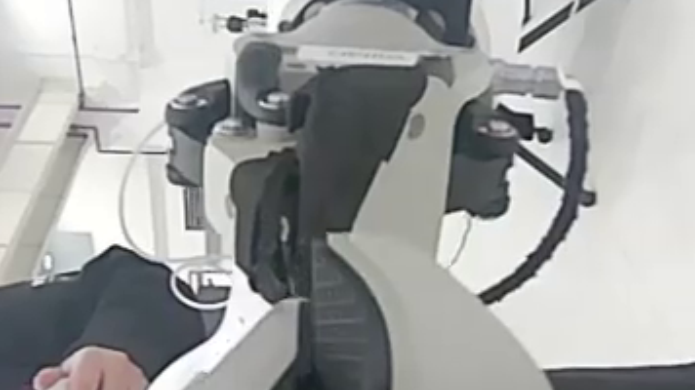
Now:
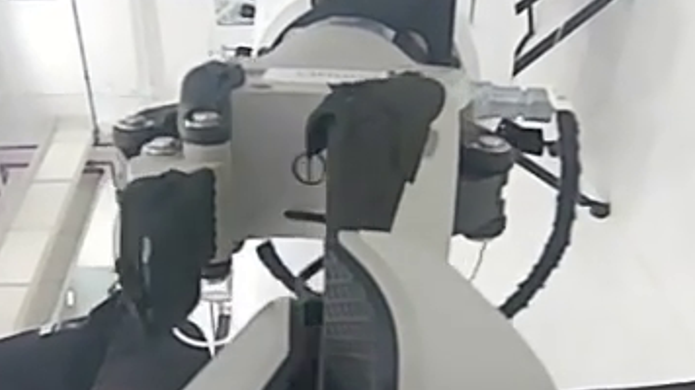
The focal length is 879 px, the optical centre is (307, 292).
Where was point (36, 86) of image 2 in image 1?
[22, 45]
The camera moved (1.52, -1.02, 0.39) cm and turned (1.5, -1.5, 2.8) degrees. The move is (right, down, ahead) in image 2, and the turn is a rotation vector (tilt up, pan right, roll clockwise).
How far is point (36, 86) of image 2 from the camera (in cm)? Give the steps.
In image 1: (22, 45)
Lens distortion: small
Without the rotation = (22, 45) rotated by (-1.5, 1.5, -2.8) degrees = (38, 85)
Shift in x = 38 − 36 = 2 px, too small to triangulate
Depth by eye ≈ 707.6 cm
